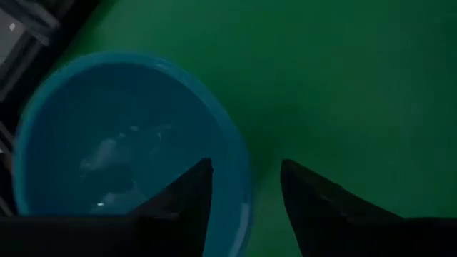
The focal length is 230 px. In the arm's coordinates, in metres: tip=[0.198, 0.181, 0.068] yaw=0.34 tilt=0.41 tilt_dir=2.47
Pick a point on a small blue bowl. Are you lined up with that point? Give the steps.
Small blue bowl: at (122, 143)
Going straight down, the gripper lands at: (251, 171)
Offset right in the image ≈ -0.103 m
Offset up in the image ≈ 0.010 m
Image right, in the arm's axes = (cos(yaw), sin(yaw)) = (cos(0.34), sin(0.34)) = (0.943, 0.333)
Image up, in the arm's axes = (-sin(yaw), cos(yaw)) = (-0.333, 0.943)
Move = offset right × image right + offset up × image up = -0.103 × (0.943, 0.333) + 0.010 × (-0.333, 0.943) = (-0.100, -0.025) m
New position = tip + move = (0.198, 0.181) + (-0.100, -0.025) = (0.098, 0.156) m
Distance to move = √((-0.100)² + (-0.025)²) = 0.103 m
Lined up (within 0.02 m)? 0.103 ≥ 0.02, so no
